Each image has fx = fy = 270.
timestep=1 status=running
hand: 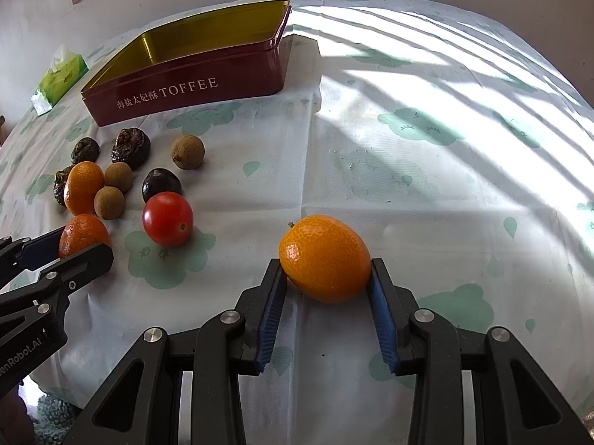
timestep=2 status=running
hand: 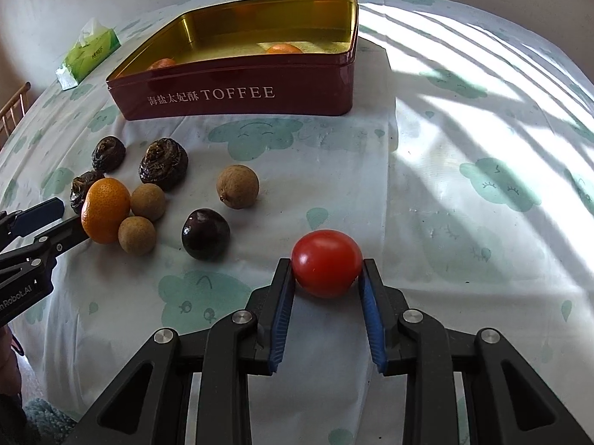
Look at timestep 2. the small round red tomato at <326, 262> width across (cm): 3.0
